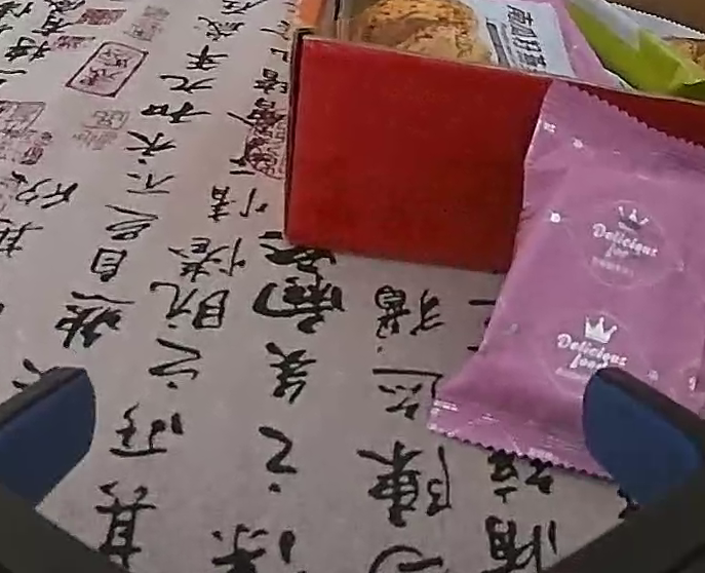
Straight-line distance, the glossy pink pouch seen at (613, 301) to the surface at (681, 191): 0.034 meters.
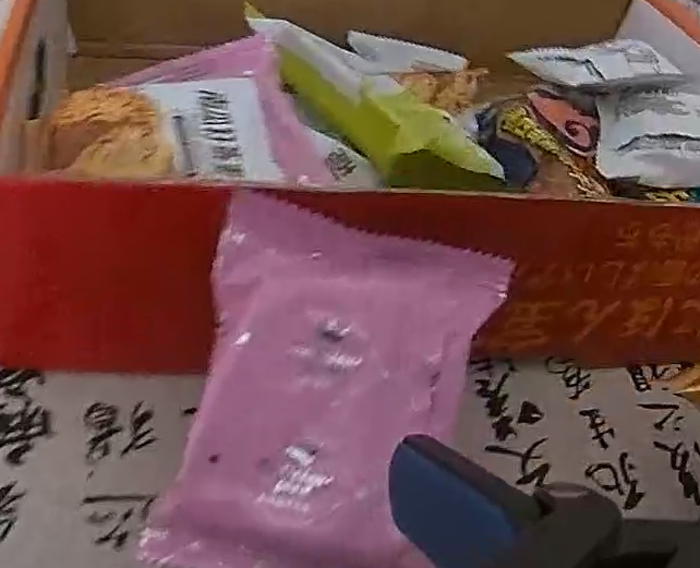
Straight-line distance, the surface at (69, 294) to the pink packet seen at (323, 408): 0.074 meters.
